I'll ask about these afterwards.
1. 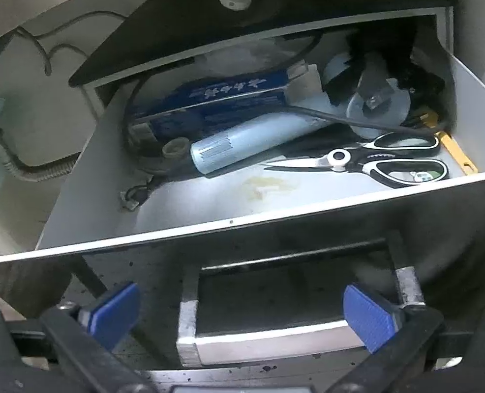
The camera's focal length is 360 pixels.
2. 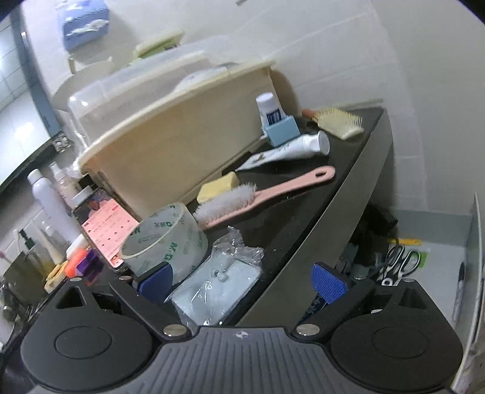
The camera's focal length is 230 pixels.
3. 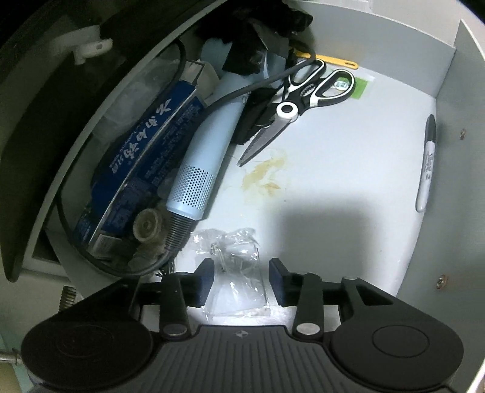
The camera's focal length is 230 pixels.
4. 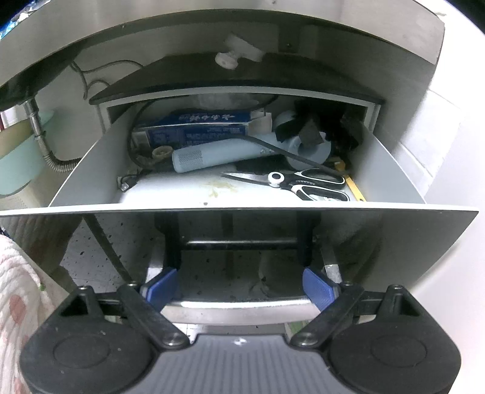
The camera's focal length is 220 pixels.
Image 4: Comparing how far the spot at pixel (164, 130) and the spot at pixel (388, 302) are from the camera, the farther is the spot at pixel (164, 130).
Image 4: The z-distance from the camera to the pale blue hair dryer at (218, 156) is 34 centimetres.
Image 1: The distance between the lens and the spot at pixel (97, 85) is 41 centimetres.
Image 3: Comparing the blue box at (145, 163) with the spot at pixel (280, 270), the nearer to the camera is the spot at pixel (280, 270).
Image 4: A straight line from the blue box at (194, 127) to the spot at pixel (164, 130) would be 5 centimetres long.
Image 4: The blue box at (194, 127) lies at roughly 34 centimetres from the camera.
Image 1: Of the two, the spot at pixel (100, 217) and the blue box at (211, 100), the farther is the blue box at (211, 100).
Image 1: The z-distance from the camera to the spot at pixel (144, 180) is 46 centimetres.
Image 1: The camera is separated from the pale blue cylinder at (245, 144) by 41 centimetres.
